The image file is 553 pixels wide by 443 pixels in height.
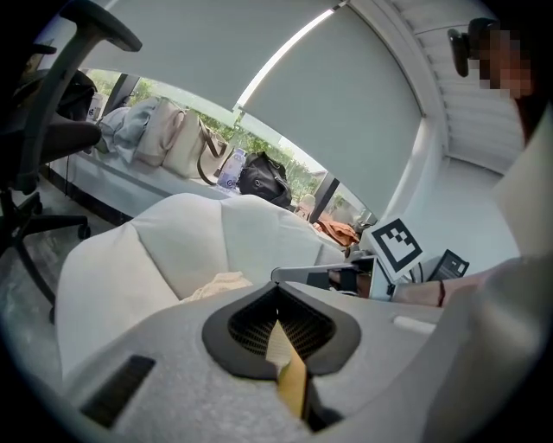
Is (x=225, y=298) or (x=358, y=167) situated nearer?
(x=225, y=298)

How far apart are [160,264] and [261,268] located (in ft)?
0.910

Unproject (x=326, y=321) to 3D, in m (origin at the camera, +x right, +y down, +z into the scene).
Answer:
(0.026, 0.055, 0.056)

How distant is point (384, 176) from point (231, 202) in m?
1.463

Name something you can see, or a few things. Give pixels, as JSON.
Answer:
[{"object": "cream cloth", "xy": [216, 283]}]

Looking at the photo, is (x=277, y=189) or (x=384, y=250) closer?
(x=384, y=250)

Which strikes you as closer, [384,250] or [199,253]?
[384,250]

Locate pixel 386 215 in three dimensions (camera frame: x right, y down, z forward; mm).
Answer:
(1301, -22, 1289)

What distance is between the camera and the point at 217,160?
21.26 inches

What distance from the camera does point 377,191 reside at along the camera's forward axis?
111.7 cm

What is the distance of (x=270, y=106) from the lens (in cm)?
59.2

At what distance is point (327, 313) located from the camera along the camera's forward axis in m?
0.059

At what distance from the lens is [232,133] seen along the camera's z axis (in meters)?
0.890

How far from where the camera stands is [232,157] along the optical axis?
0.523 metres

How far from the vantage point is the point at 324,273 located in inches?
5.46

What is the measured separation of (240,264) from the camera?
37.0cm

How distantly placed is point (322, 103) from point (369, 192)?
34.51 inches

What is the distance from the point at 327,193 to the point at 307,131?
1.588 feet
